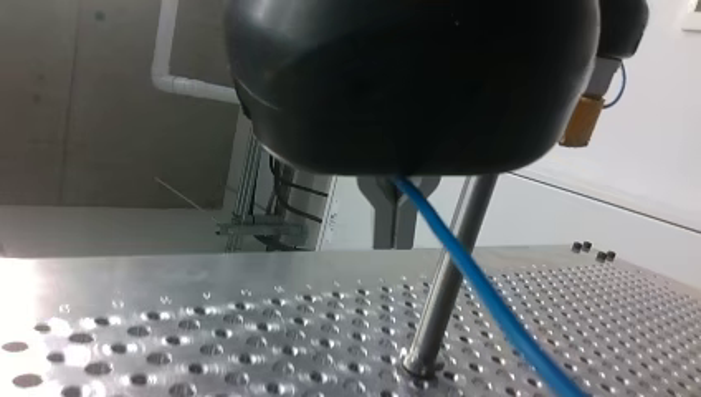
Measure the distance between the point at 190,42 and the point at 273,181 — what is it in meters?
0.808

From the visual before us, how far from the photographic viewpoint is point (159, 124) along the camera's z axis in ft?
7.669

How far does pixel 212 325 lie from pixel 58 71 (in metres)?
2.212

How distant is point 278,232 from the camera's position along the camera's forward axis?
2.096 meters

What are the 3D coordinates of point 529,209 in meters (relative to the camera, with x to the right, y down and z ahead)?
(0.403, -0.012, 1.169)

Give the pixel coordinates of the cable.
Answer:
(472, 270)

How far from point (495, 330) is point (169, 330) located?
176 millimetres

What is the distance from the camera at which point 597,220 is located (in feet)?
3.471

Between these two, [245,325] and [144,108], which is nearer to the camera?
[245,325]

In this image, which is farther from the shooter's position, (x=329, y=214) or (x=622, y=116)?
(x=329, y=214)

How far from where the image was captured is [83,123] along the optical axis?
2130 millimetres

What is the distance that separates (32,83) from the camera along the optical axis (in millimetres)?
1967

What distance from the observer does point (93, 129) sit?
216.3 centimetres

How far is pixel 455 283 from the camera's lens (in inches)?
8.17

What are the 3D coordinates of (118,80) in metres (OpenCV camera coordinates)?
(-1.022, -0.575, 2.166)

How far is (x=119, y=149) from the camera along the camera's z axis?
2261 mm

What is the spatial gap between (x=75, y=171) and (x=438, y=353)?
91.03 inches

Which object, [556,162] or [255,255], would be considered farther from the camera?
[556,162]
